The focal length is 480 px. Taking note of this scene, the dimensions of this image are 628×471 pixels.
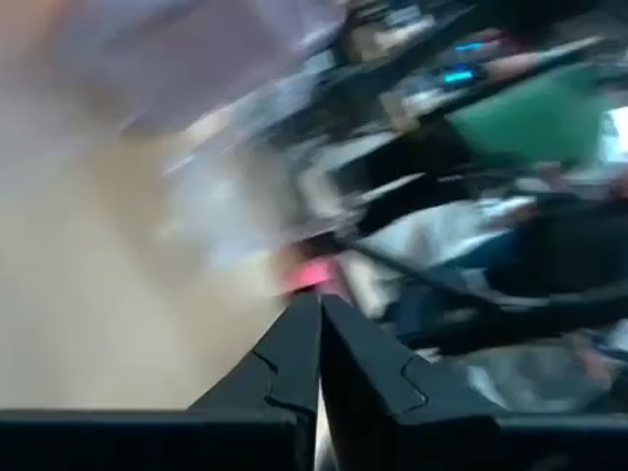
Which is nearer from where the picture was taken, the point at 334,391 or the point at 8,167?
the point at 334,391

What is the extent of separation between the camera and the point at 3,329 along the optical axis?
28.8cm

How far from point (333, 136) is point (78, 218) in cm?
36.0

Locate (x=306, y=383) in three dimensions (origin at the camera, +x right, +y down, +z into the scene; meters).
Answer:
(-0.001, 0.020, 0.065)

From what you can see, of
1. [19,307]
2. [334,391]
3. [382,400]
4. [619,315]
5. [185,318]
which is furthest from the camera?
[619,315]

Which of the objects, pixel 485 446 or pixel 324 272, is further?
pixel 324 272

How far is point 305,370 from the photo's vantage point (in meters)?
0.069

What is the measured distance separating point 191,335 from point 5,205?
0.194 m

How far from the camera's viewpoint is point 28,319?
1.000 feet

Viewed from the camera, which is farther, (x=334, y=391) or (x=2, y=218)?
(x=2, y=218)

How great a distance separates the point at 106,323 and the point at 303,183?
0.370 meters

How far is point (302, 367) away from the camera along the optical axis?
70mm

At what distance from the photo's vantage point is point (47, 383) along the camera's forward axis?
30.3cm

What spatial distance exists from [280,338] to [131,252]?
35.5cm

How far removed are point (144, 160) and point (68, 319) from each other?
0.180 metres

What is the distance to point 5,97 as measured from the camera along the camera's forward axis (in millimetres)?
338

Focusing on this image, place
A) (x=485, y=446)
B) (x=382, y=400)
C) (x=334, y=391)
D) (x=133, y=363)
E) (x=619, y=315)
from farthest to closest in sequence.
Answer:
(x=619, y=315)
(x=133, y=363)
(x=334, y=391)
(x=382, y=400)
(x=485, y=446)

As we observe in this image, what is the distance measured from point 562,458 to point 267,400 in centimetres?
3.4

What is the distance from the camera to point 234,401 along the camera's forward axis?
6.0cm

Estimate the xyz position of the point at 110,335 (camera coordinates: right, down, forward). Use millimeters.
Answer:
(-158, 78, 357)

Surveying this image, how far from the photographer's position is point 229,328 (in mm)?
485

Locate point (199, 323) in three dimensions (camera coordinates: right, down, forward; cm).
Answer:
(-11.0, 8.5, 44.9)

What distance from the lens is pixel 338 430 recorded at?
0.281ft
